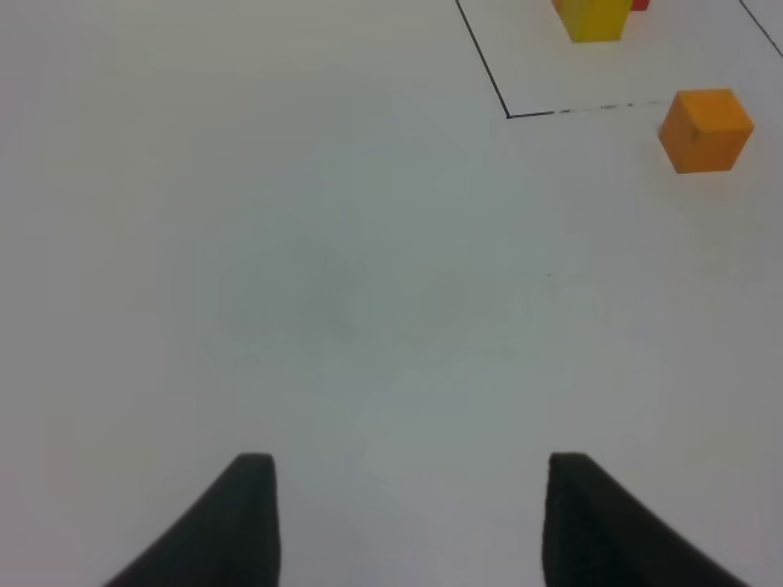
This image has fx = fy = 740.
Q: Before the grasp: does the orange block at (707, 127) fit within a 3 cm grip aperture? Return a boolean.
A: false
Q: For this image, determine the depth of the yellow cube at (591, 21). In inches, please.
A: 23.6
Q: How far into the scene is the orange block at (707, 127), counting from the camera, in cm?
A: 49.5
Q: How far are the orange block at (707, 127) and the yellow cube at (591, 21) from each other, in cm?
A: 15.9
